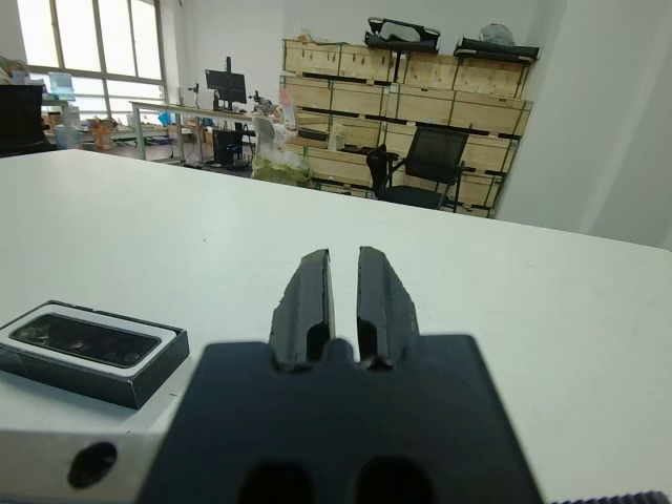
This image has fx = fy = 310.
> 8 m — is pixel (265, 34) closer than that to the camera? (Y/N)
Y
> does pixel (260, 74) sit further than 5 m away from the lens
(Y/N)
N
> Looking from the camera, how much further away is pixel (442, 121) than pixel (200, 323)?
From the viewpoint, pixel (442, 121) is farther than pixel (200, 323) by approximately 2.5 m.
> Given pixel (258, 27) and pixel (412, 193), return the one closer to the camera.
Looking at pixel (258, 27) and pixel (412, 193), what sits nearer the lens is pixel (412, 193).
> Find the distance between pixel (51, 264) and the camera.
The photo places pixel (51, 264) at a depth of 0.3 m.
